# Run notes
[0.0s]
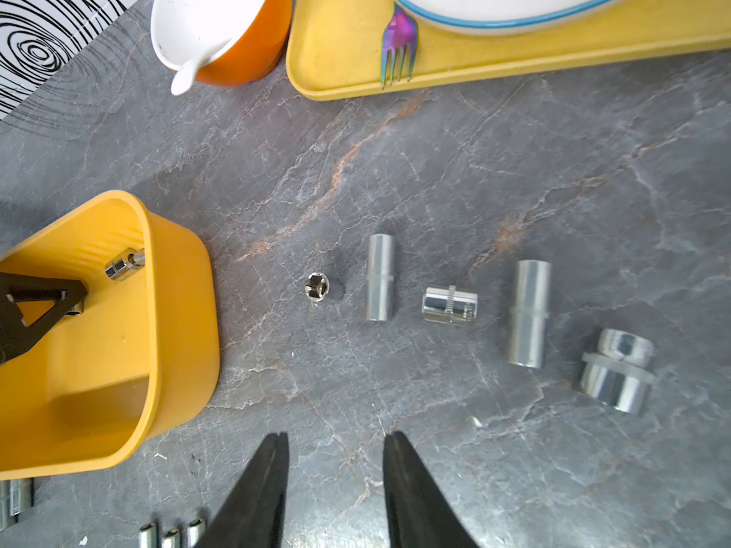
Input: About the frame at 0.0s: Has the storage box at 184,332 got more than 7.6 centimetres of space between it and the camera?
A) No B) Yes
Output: B
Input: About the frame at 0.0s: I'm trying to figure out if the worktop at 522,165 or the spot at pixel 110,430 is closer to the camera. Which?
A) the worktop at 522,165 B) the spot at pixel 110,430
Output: A
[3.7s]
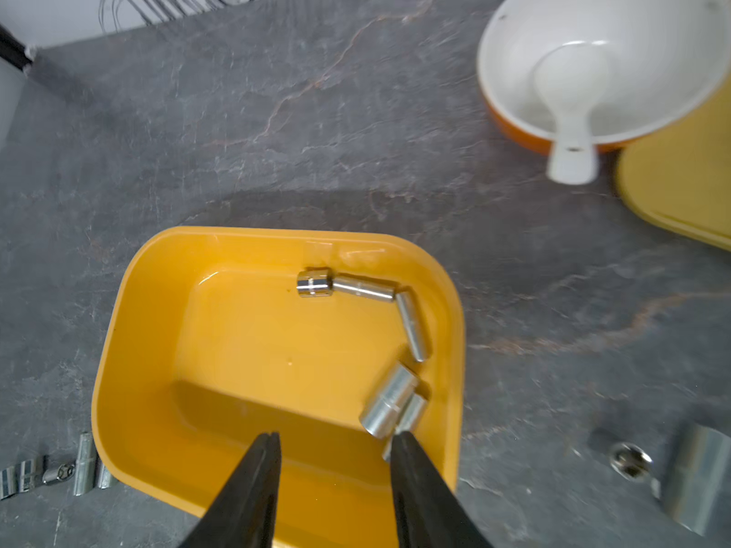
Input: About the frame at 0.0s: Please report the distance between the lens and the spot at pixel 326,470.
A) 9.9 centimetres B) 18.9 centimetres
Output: B
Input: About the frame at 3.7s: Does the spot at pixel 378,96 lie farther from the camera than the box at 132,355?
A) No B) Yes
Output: B
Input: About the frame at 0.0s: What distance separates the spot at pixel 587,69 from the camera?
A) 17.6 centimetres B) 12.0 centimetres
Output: A
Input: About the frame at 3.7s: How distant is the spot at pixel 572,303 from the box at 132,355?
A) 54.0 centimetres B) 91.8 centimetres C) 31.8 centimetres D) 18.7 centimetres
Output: C
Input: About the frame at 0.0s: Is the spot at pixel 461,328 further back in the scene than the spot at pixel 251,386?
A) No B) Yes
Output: A
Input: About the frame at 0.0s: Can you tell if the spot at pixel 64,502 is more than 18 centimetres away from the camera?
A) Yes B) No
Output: A
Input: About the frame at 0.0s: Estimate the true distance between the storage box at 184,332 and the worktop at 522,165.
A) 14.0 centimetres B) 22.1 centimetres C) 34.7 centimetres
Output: B
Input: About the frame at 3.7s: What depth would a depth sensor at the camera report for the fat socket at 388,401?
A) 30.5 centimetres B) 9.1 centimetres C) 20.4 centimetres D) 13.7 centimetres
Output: C
